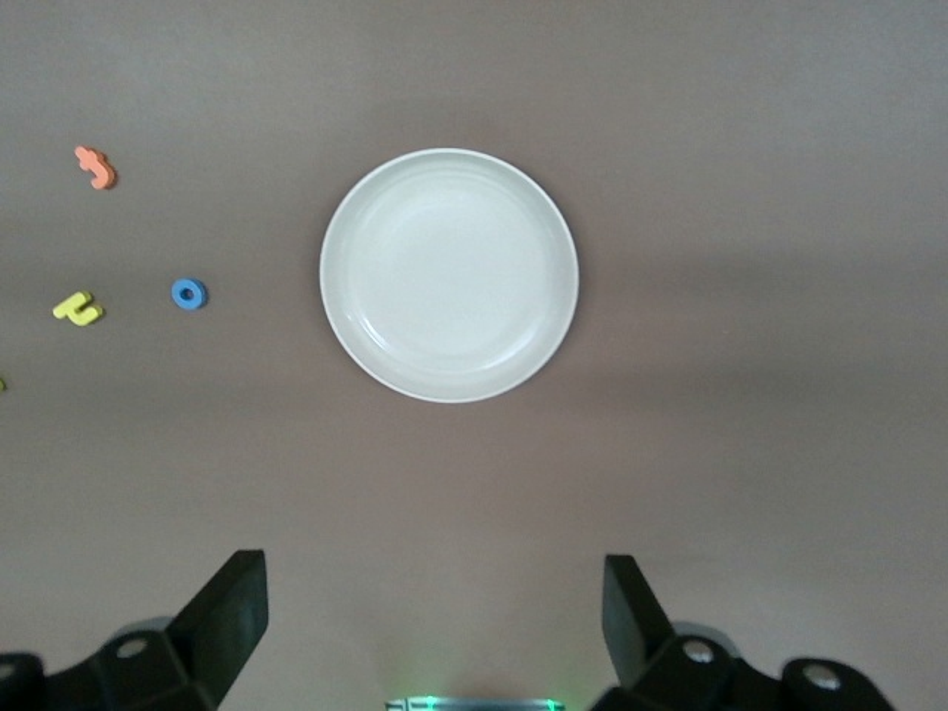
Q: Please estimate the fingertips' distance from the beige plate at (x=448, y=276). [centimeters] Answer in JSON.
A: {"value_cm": 32.0}
